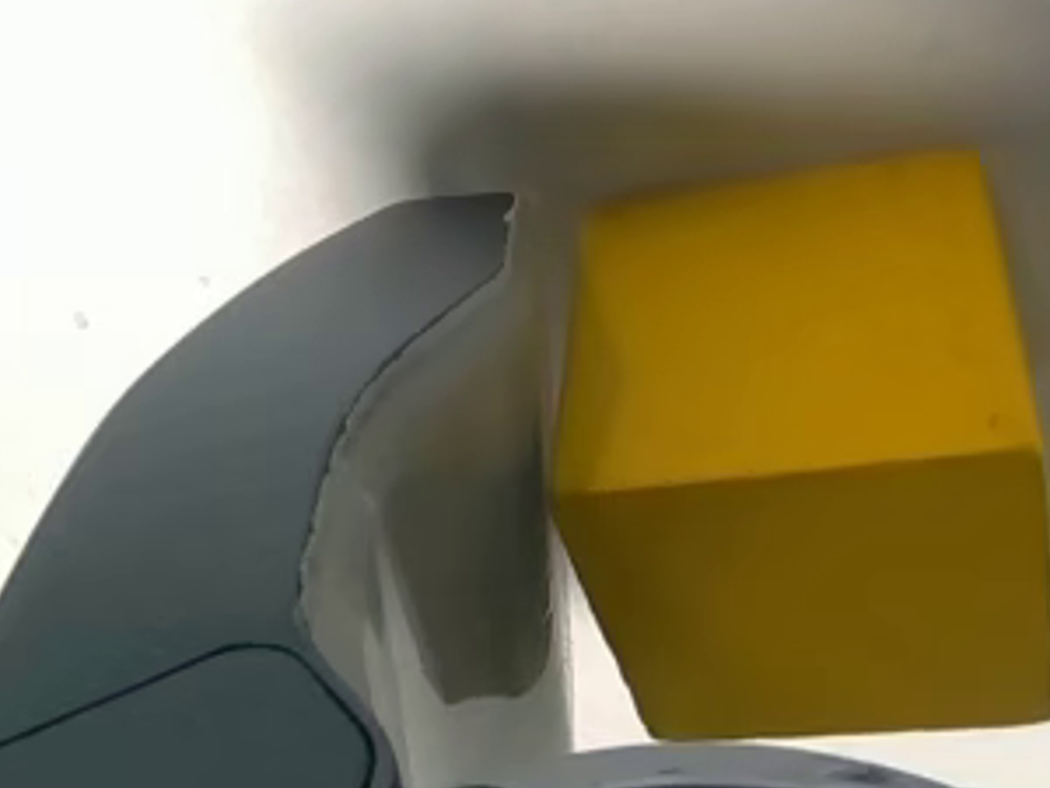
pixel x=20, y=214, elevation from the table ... 0.0cm
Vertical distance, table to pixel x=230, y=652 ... 7.3cm
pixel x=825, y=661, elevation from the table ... 4.3cm
